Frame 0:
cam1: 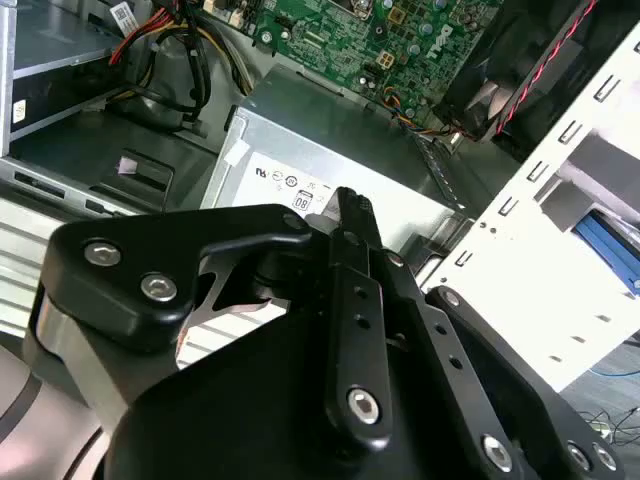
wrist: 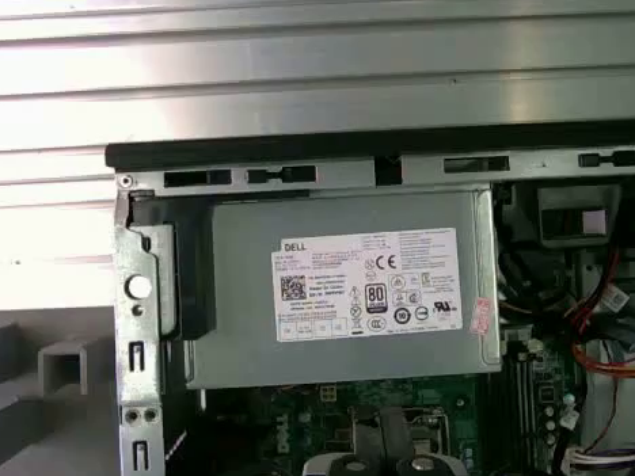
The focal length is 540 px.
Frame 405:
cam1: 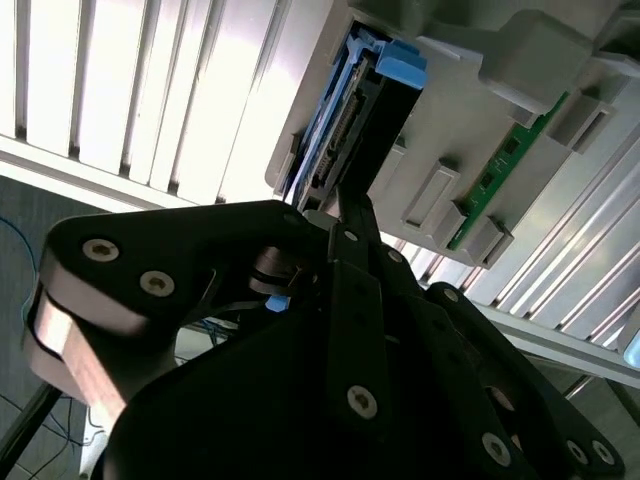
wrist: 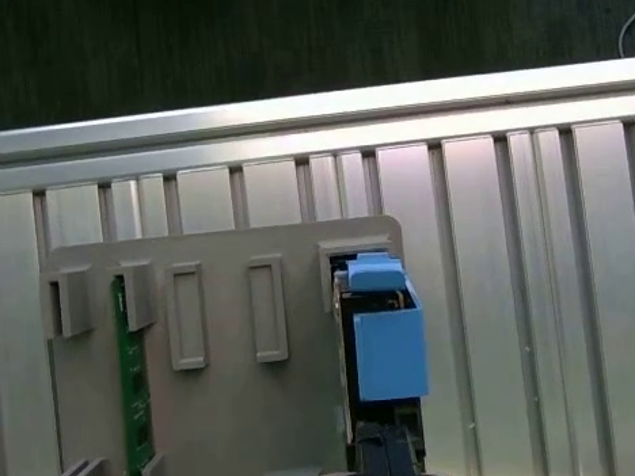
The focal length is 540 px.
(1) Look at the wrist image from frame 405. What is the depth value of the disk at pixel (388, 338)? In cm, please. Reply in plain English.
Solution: 16.0 centimeters or so.
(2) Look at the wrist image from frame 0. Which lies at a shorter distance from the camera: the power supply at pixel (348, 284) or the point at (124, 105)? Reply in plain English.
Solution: The power supply at pixel (348, 284), I think.
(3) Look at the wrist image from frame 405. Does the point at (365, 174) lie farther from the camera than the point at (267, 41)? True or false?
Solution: false
